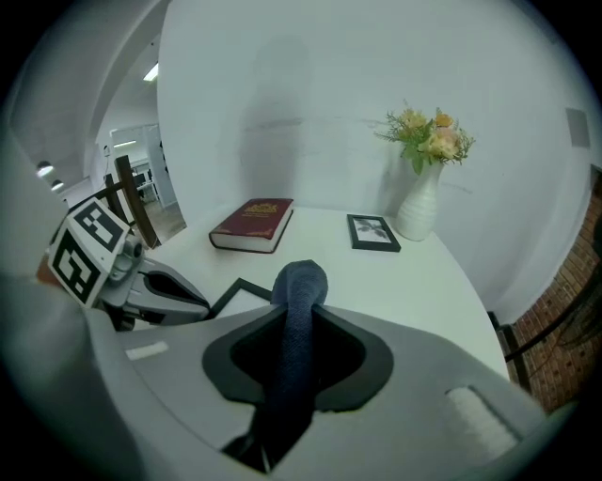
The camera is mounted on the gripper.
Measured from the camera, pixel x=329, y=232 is 35.6 cm away.
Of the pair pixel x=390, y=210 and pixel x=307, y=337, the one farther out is pixel x=390, y=210.
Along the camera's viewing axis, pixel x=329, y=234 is 35.0 cm out.
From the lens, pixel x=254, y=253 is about 29.8 cm away.
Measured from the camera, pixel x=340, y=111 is 31.7 cm away.
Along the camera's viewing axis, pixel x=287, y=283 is 11.4 cm out.
